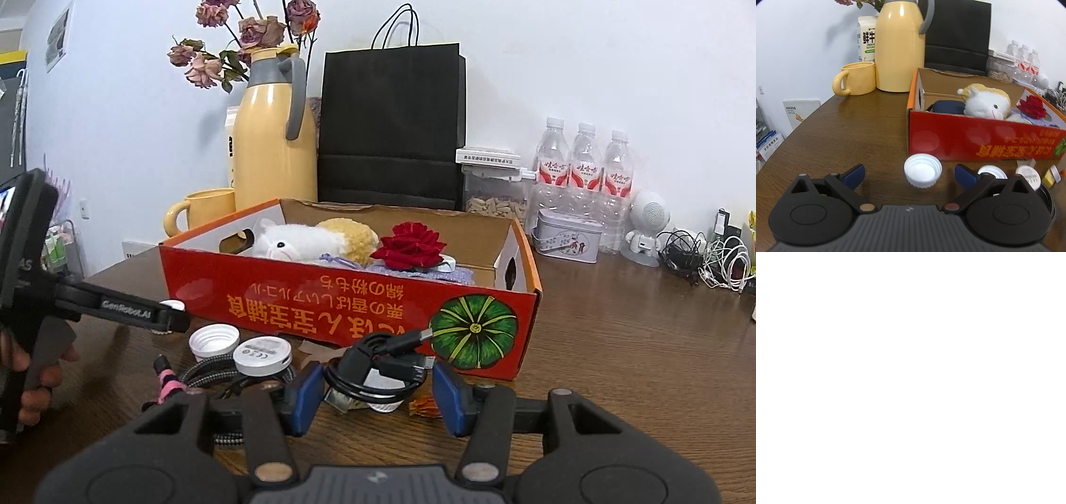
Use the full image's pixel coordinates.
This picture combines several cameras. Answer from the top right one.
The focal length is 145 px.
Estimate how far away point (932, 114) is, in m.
0.14
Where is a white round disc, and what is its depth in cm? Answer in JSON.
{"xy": [1028, 175], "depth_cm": 12.7}
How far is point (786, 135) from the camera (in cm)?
95.1
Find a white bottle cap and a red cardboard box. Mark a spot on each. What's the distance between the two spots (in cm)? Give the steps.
White bottle cap: at (922, 170), depth ≈ 15.2 cm
Red cardboard box: at (969, 139), depth ≈ 15.6 cm
Offset in the image plane ≈ 6.3 cm
Depth offset = 15.6 − 15.2 = 0.4 cm
Total distance = √(offset in the image plane² + depth offset²) = √(6.3² + 0.4²) = 6.3 cm
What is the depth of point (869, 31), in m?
0.36
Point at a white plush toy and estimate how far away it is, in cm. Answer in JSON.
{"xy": [984, 104], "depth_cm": 18.0}
